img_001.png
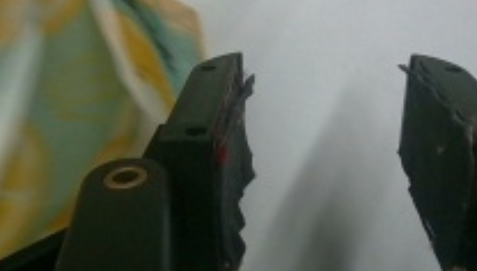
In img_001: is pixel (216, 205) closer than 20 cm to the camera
Yes.
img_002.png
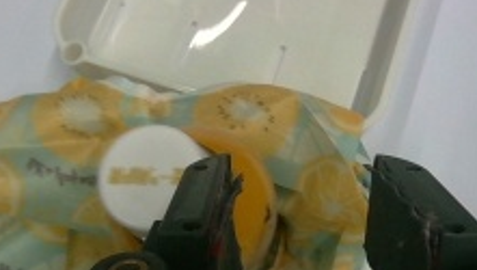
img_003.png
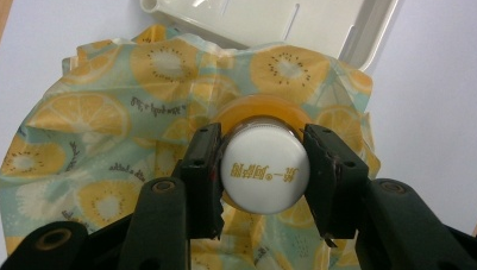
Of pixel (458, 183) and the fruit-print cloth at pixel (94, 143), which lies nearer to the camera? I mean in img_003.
fruit-print cloth at pixel (94, 143)
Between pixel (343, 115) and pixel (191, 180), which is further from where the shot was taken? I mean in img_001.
pixel (343, 115)
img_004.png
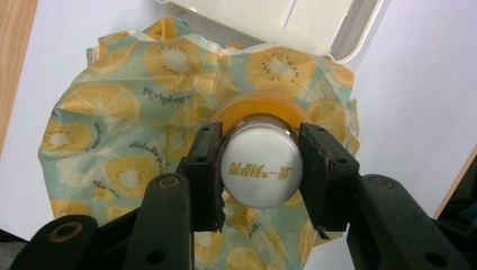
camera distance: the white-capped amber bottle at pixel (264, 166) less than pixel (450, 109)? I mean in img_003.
Yes.
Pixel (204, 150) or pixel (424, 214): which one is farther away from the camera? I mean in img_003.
pixel (204, 150)
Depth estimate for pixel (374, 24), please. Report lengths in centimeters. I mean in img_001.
15.7
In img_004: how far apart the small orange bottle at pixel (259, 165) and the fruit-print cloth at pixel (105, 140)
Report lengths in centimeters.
15.0
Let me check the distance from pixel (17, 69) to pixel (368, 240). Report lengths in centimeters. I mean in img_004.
39.5
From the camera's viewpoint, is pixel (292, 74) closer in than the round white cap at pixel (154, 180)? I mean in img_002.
No.
